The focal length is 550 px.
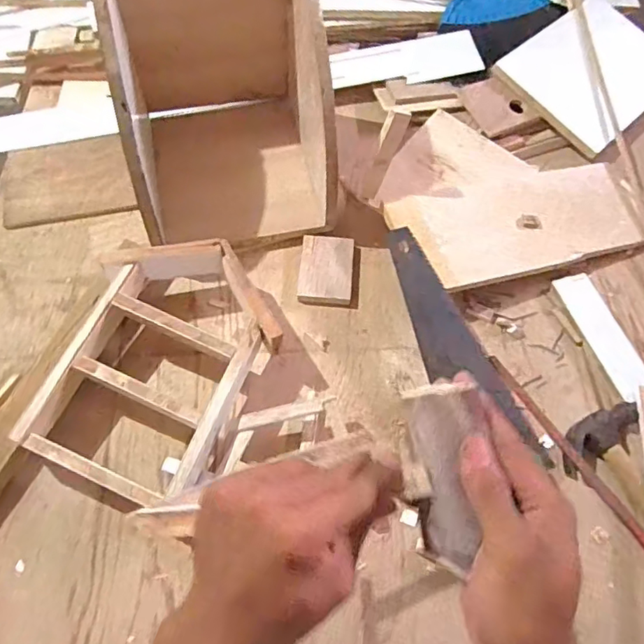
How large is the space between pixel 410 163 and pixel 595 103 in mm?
402

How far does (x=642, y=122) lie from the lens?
3.368 feet

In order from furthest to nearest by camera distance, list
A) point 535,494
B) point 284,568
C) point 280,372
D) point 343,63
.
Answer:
point 343,63
point 280,372
point 535,494
point 284,568

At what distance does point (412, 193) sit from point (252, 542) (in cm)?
68.6

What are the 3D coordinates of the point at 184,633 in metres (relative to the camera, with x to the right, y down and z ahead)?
(-0.075, 0.170, 0.307)

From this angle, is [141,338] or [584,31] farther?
[584,31]

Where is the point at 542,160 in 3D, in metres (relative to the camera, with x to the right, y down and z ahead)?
(0.404, -0.297, 0.993)

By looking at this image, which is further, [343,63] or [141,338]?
[343,63]

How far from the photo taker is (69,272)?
858 millimetres

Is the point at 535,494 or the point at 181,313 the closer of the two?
the point at 535,494

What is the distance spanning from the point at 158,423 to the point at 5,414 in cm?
19.0

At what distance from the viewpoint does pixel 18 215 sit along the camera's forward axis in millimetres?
897

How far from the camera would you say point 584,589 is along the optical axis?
67.8cm

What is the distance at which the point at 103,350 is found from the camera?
779mm

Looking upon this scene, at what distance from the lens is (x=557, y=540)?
30.1 cm

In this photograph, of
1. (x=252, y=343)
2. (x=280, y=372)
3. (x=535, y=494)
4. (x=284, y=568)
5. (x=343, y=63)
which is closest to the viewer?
(x=284, y=568)

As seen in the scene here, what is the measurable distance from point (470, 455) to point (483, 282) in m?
0.554

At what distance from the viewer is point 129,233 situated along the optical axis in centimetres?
85.5

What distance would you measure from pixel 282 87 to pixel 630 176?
2.203 feet

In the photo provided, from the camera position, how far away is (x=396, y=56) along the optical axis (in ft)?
3.471

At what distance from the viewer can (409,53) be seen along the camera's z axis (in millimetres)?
1061

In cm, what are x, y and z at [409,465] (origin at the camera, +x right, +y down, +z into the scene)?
(5.6, 9.1, 35.4)

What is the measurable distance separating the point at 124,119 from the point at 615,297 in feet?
2.519
